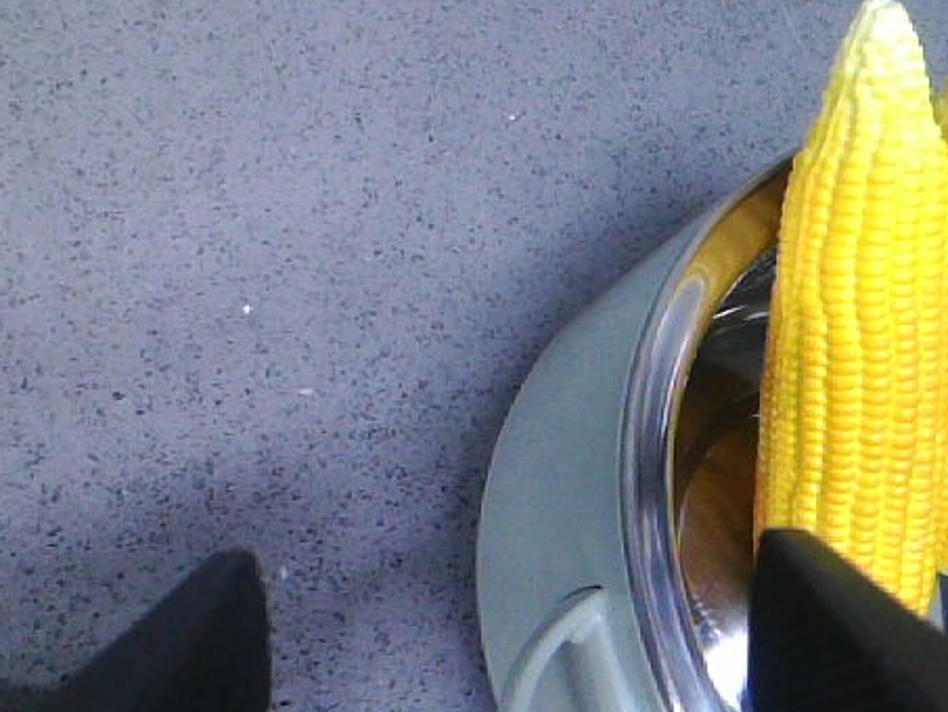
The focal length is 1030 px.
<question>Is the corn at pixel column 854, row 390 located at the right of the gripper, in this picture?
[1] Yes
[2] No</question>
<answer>[1] Yes</answer>
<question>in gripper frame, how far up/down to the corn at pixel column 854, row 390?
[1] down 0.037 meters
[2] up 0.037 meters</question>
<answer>[1] down 0.037 meters</answer>
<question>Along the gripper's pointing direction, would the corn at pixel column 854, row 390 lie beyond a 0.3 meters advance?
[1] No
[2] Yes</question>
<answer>[1] No</answer>
